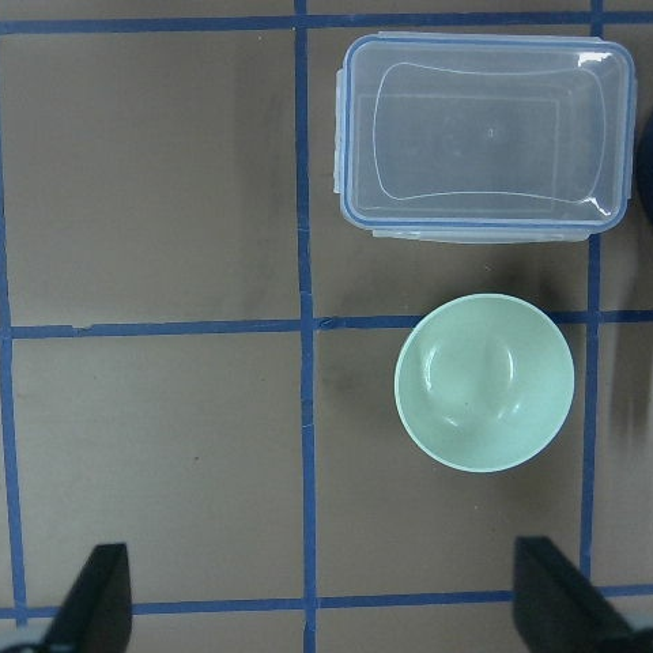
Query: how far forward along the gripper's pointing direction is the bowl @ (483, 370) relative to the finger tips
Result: Around 36.0 cm forward.
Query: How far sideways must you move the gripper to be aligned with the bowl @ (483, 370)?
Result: For the bowl @ (483, 370): 16.2 cm right.
